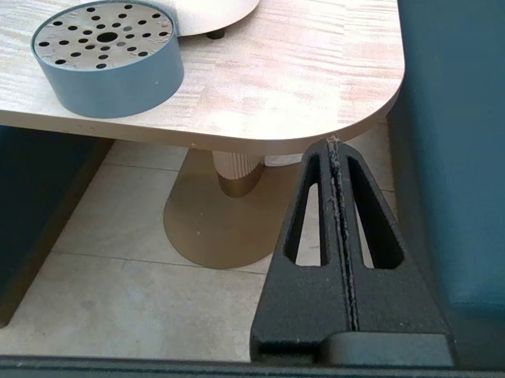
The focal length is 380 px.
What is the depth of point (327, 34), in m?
0.402
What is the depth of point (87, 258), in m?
0.984
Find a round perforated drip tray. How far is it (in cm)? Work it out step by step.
Position in the image: (103, 35)
Endpoints: (34, 42), (172, 29)
Size in pixels = √((172 - 34)² + (42 - 29)²) = 139 px
Actual size ≈ 11.5 cm
Depth = focal length · actual size / size in pixels = 380 · 11.5 / 139 = 31.4 cm
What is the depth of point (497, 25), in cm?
102.7
